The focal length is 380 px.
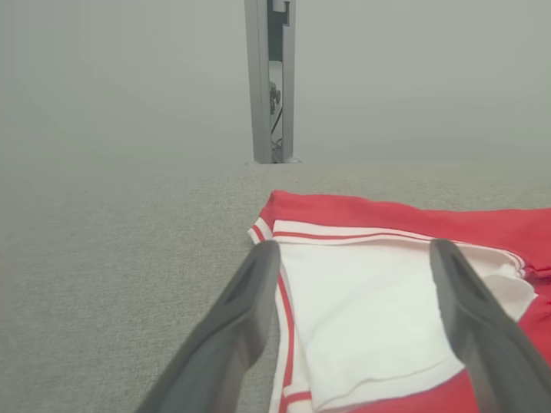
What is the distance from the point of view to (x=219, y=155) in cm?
69.7

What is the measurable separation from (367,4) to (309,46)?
4.56 inches

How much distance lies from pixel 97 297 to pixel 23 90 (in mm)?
527

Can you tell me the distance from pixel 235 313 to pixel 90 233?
24.1 centimetres

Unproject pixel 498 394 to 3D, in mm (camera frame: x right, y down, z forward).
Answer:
(38, 33, 57)

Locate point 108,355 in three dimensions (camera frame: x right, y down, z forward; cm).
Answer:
(-7.9, 7.2, 19.7)

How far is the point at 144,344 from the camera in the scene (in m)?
0.202

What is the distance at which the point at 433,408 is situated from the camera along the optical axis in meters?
0.144

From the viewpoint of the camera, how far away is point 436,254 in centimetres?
9.3

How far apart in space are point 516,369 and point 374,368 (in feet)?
0.376

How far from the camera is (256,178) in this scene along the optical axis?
1.226 feet

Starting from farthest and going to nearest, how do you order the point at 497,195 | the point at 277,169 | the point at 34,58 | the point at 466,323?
the point at 34,58 > the point at 277,169 > the point at 497,195 > the point at 466,323

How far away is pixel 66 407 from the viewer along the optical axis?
175mm

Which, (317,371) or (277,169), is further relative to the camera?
(277,169)

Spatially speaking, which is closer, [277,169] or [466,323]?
[466,323]

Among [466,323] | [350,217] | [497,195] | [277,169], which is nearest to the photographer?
[466,323]

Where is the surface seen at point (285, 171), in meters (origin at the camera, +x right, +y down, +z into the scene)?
(0.011, -0.035, 0.389)

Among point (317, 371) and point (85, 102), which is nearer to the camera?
point (317, 371)

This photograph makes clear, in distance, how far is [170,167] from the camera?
702 millimetres

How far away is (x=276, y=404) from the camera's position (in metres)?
0.162

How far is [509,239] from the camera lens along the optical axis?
0.234m

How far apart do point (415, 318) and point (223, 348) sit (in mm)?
143

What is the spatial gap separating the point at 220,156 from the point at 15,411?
0.549m
